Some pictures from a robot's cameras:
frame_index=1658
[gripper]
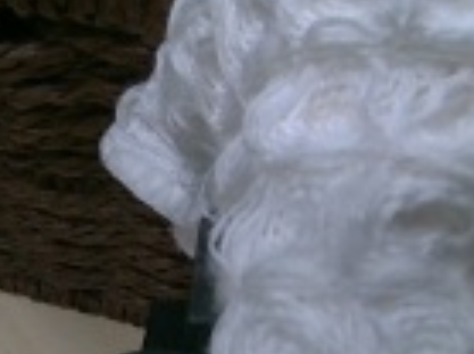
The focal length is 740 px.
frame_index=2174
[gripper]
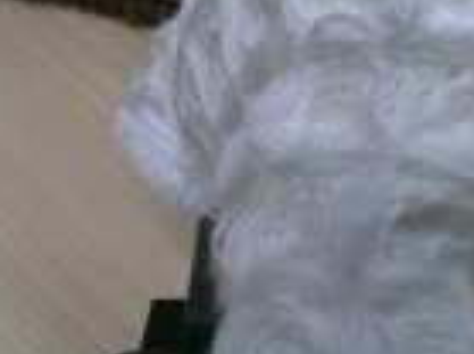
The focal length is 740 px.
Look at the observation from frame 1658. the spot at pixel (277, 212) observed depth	7.1 cm
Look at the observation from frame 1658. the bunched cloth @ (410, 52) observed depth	6.6 cm
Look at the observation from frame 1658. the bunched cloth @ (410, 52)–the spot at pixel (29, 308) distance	15.2 cm
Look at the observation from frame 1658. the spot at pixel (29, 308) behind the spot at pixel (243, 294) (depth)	12.2 cm
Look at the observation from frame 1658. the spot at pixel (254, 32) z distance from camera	7.2 cm
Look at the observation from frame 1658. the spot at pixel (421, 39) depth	6.6 cm
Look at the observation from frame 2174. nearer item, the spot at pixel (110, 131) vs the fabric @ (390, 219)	the fabric @ (390, 219)
